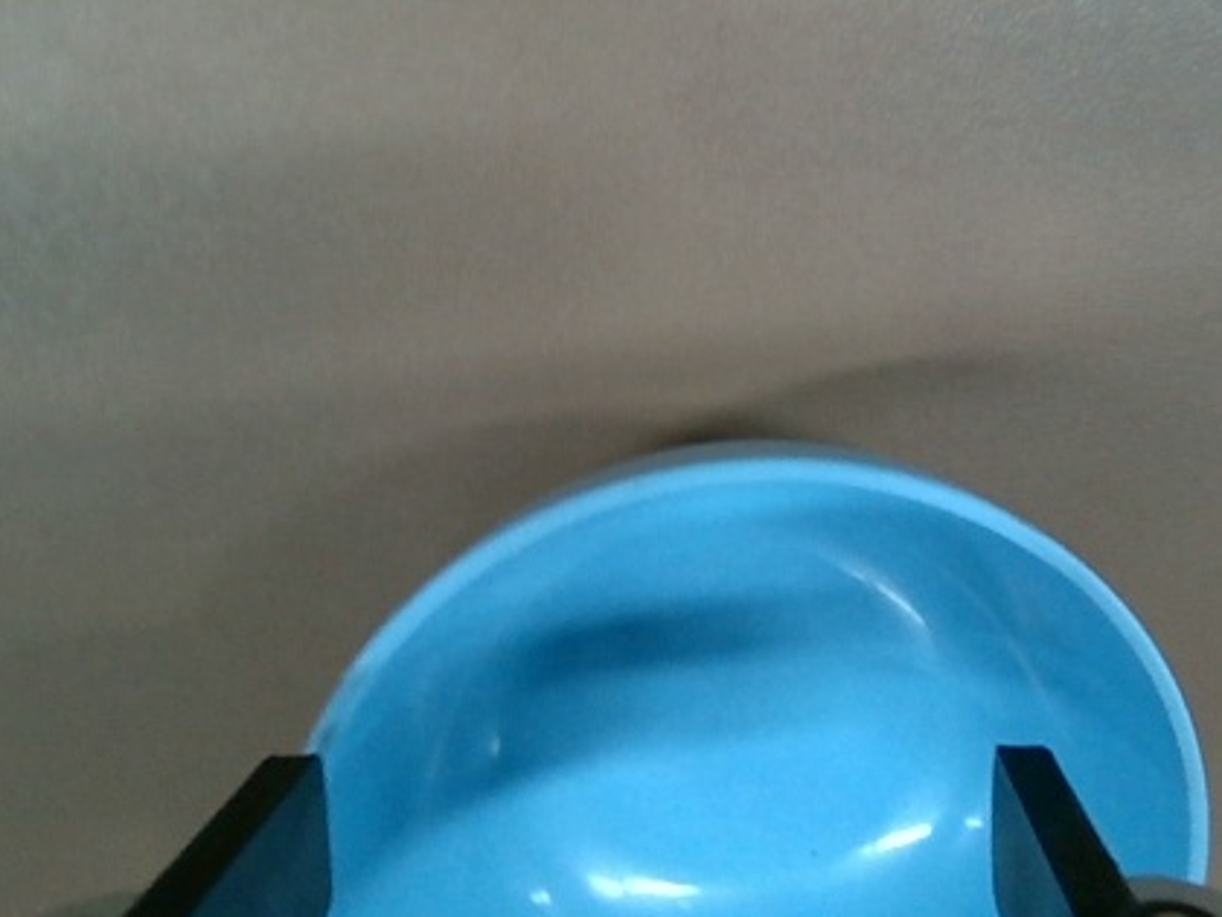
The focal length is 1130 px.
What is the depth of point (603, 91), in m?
0.188
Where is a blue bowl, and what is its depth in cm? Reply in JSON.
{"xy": [659, 764], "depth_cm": 20.2}
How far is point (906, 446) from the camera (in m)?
0.207
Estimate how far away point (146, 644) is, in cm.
20.2
